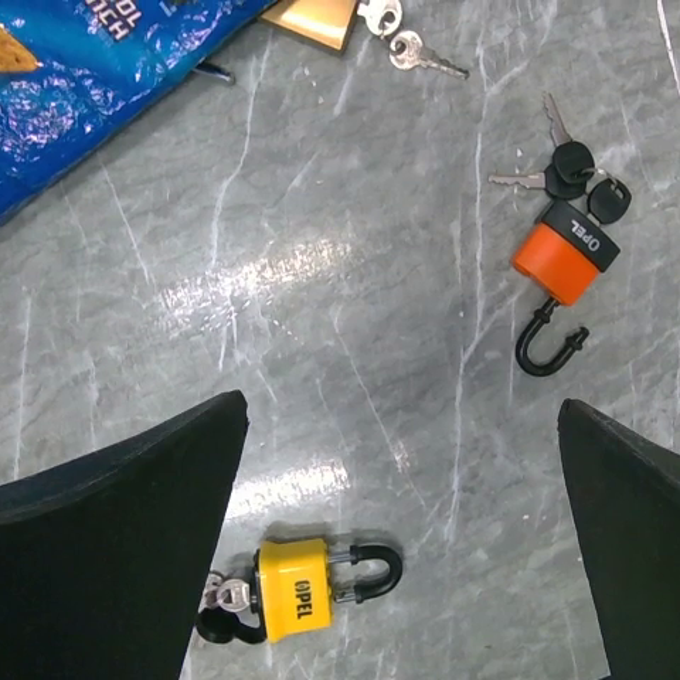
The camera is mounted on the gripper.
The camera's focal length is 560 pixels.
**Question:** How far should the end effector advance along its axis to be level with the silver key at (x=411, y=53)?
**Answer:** 0.223 metres

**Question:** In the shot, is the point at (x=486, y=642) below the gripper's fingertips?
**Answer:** yes

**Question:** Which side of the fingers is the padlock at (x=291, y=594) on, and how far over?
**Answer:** 0.062 metres left

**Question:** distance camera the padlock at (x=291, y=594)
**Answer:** 0.285 metres

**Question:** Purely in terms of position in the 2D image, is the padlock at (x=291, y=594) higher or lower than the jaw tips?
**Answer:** lower

